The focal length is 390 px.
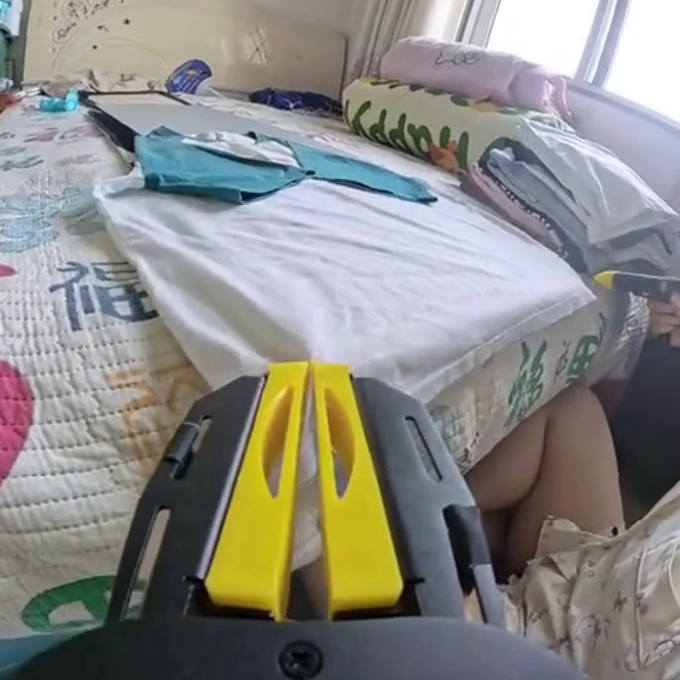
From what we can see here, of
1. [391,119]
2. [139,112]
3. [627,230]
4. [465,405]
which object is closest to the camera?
[465,405]

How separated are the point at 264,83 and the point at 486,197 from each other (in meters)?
3.83

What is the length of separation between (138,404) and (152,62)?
4.64 metres

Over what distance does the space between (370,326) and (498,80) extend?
2.75 metres

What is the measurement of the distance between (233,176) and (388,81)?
2.82 metres

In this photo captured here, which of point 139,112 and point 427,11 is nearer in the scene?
point 139,112

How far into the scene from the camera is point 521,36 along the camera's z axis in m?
3.21

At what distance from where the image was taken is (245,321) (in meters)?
0.47

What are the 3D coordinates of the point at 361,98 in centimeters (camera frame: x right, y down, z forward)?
(21.0, -208.7, 301.7)

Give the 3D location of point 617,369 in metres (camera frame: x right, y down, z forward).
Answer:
(1.442, 0.140, 1.737)

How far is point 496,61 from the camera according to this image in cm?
228.7

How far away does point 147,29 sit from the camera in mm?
3099

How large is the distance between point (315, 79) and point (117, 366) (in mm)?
5385

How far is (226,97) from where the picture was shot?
390.7 centimetres

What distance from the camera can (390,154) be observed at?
2.33 metres

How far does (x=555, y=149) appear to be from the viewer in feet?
4.83

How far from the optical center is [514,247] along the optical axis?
1044mm

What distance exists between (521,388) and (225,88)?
15.368 ft

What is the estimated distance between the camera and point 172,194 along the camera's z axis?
30.15 inches

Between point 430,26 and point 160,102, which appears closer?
point 160,102

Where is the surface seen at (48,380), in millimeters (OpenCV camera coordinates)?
(-326, 44, 361)

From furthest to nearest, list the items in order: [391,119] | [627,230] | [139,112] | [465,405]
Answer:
1. [391,119]
2. [139,112]
3. [627,230]
4. [465,405]
